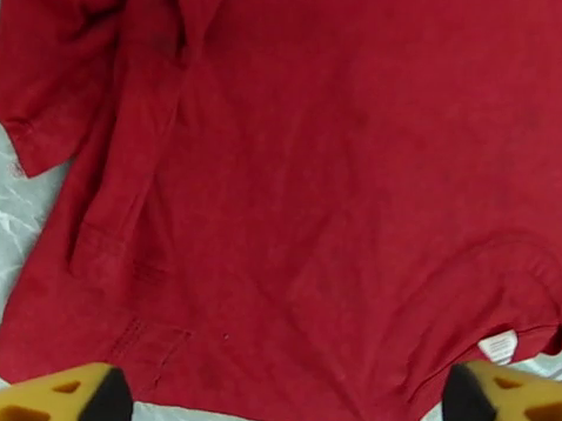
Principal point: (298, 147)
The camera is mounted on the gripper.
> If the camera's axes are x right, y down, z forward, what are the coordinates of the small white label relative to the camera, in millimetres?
(153, 145, 311)
